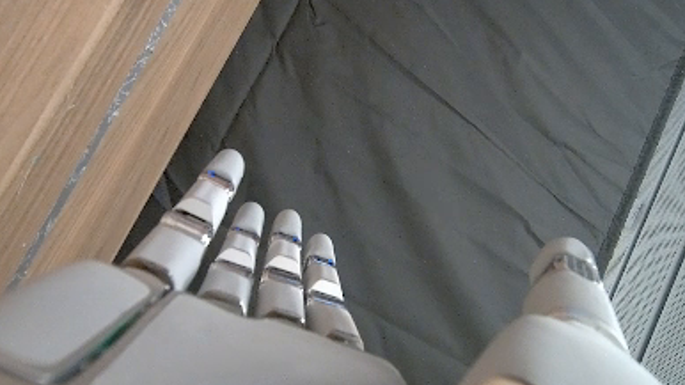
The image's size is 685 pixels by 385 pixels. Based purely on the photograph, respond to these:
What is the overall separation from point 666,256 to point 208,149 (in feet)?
5.945

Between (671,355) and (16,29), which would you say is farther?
(671,355)

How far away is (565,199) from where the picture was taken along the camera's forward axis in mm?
846

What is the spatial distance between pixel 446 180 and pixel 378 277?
21.6cm

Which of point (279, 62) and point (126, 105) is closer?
point (126, 105)

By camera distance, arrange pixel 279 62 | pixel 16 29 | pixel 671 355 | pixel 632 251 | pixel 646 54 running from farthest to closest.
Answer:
pixel 632 251
pixel 671 355
pixel 646 54
pixel 279 62
pixel 16 29

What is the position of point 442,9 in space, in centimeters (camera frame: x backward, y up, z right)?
(-78.7, 32.0, 19.0)

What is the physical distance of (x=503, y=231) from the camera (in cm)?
79.2

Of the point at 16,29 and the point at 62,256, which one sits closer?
the point at 16,29

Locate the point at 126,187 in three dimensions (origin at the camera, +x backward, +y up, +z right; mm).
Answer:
(-475, 5, -263)

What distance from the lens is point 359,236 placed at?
707mm

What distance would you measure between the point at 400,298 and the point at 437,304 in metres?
0.078

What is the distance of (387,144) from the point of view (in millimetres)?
731

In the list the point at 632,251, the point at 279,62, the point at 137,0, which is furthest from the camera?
the point at 632,251

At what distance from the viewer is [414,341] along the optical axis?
0.725 metres

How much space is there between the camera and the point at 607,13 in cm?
91.2

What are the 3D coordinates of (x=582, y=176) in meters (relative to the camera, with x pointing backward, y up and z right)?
(-0.865, 0.028, 0.514)

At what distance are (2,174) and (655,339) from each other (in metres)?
1.893

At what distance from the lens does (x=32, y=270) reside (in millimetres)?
332

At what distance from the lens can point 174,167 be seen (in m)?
0.620

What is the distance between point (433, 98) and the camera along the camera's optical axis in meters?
0.763

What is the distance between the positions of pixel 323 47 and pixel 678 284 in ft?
5.307

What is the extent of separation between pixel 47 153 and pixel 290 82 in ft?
1.488
